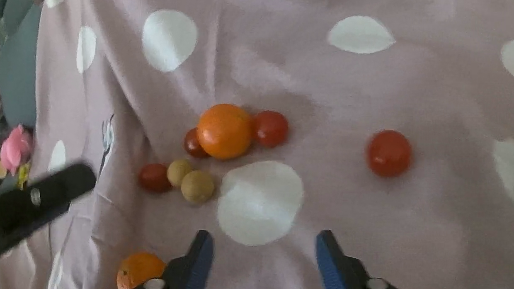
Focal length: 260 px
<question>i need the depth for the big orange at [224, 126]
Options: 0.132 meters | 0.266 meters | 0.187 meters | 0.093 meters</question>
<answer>0.187 meters</answer>
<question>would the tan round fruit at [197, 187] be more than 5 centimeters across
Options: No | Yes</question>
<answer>No</answer>
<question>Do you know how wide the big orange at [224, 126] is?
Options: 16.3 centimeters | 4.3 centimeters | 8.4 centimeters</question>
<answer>4.3 centimeters</answer>
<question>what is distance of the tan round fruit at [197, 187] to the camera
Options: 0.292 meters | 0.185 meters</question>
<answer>0.185 meters</answer>
